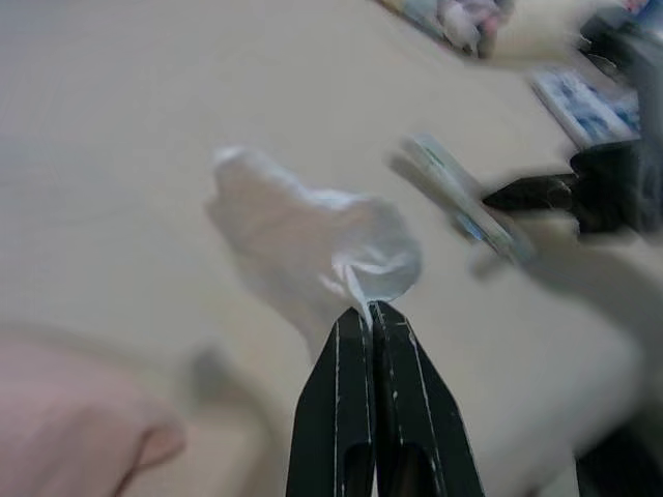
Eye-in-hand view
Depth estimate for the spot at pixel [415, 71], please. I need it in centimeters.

Estimated at 50.1 centimeters.

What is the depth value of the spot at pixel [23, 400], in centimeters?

The camera is 16.6 centimeters from the spot at pixel [23, 400].

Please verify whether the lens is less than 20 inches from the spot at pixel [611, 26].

Yep

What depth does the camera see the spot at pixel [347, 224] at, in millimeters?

That's 117 millimeters.

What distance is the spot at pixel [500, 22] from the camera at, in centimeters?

Somewhere near 48.7 centimeters.

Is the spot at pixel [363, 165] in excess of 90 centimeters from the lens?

Nope

